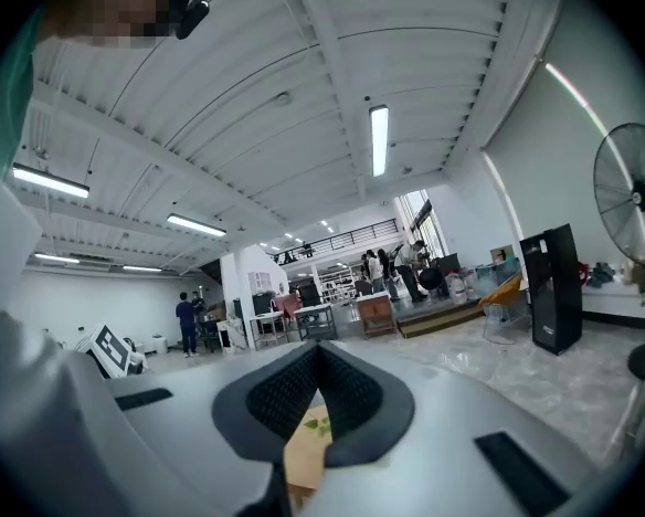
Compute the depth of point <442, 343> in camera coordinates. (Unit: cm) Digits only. 193.1
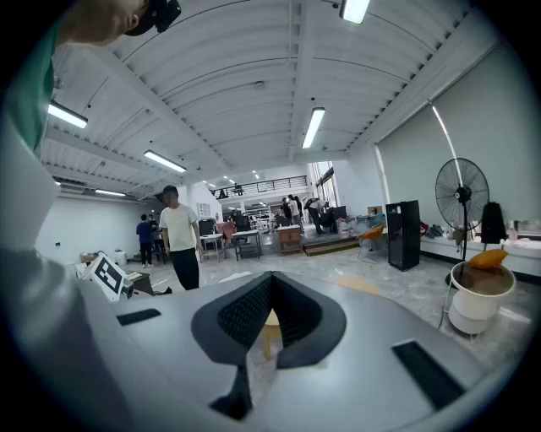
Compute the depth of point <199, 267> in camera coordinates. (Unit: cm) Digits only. 316.3
